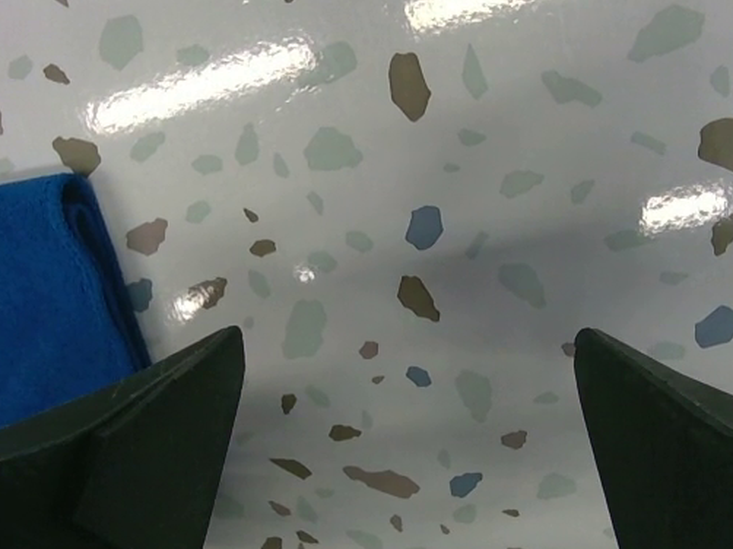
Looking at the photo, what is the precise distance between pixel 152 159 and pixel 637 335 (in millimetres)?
180

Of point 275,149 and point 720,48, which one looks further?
point 275,149

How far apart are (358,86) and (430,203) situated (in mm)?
44

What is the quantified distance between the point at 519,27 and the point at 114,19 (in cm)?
13.4

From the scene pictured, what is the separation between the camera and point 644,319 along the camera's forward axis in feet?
0.59

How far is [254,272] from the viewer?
217 millimetres

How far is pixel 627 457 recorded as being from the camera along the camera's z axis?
0.362 feet

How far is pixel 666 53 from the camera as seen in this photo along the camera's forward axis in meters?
0.15

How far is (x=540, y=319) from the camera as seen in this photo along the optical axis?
0.628 feet

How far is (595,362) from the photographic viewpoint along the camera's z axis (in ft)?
0.43

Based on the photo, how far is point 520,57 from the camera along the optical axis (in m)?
0.17

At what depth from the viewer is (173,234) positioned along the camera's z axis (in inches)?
8.71

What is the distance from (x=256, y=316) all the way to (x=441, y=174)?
9.0 centimetres

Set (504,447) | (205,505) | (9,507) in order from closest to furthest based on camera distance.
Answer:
(9,507)
(205,505)
(504,447)

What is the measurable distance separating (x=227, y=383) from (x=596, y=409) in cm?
8.7

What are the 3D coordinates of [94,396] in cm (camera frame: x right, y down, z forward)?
(-4.7, 2.1, 10.3)

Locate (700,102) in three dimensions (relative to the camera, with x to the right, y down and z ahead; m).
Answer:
(0.095, -0.049, 0.156)

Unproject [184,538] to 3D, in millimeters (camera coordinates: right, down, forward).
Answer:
(-35, 51, 114)

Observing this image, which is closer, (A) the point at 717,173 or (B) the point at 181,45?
(A) the point at 717,173

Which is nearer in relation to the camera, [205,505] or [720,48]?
[205,505]

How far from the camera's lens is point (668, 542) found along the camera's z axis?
0.09m

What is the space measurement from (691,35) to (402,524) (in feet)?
0.68

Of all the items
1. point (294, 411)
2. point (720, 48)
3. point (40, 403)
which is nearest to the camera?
point (720, 48)
